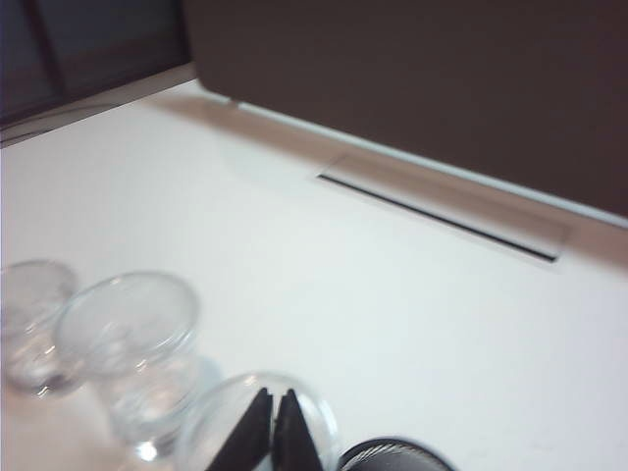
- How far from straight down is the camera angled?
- roughly 53 deg
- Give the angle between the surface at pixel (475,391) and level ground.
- roughly 0 deg
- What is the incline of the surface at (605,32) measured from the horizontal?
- roughly 84 deg
